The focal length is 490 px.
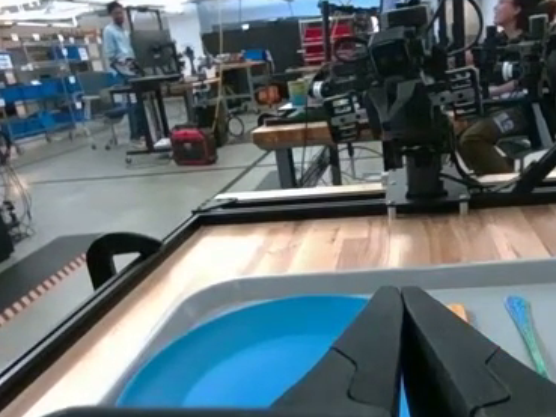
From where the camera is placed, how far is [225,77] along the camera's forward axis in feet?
18.496

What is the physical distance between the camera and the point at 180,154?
17.975ft

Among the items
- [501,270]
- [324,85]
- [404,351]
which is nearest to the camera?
[404,351]

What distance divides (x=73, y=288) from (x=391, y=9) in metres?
2.639

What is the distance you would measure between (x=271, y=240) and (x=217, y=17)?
17.693ft

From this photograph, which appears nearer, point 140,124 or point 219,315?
point 219,315

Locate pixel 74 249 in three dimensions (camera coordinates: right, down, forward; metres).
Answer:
(-1.312, 0.272, 3.452)

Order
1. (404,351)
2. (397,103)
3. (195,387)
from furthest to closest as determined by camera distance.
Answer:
(397,103)
(195,387)
(404,351)

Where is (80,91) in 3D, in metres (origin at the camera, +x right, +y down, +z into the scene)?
(-2.083, -1.260, 5.700)

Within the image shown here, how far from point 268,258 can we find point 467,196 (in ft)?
1.011

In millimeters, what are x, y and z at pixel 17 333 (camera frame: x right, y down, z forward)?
(-1178, 579, 2433)

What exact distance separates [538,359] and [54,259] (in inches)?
132.45

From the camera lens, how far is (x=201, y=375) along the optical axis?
1.376 ft

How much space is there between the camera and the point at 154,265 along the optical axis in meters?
0.679

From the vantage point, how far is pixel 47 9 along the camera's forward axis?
5.532 m

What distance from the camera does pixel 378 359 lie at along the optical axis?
0.069 meters

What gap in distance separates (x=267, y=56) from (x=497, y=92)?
3.935m

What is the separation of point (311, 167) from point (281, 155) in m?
0.414

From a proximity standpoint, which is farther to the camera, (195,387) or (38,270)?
(38,270)

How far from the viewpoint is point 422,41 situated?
1.929 feet

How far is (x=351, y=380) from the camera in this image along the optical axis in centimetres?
6.3

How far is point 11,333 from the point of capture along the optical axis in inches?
96.15

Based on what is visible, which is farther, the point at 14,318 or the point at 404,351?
the point at 14,318
